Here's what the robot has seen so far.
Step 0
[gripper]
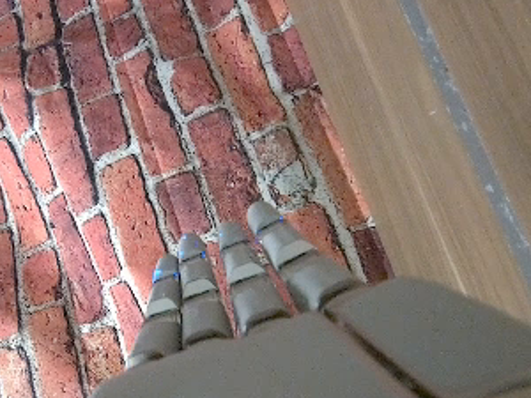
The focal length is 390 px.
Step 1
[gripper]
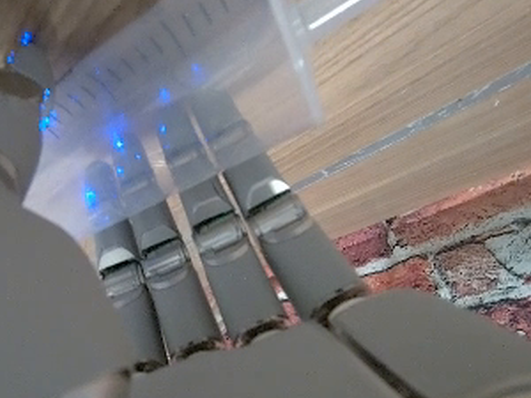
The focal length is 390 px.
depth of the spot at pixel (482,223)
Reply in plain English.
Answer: About 51.3 centimetres.
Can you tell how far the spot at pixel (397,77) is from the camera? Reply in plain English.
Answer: 22.3 centimetres or so.
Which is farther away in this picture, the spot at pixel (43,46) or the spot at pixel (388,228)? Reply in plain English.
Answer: The spot at pixel (388,228) is further away.
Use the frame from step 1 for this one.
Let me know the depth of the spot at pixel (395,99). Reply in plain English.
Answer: Roughly 24.5 centimetres.
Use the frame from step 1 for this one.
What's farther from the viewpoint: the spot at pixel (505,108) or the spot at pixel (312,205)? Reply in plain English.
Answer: That would be the spot at pixel (312,205).
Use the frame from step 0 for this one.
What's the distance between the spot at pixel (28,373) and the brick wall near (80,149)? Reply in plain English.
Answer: I get 31.3 centimetres.
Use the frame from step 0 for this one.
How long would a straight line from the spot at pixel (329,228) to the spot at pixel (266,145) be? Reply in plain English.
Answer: I get 12.6 centimetres.
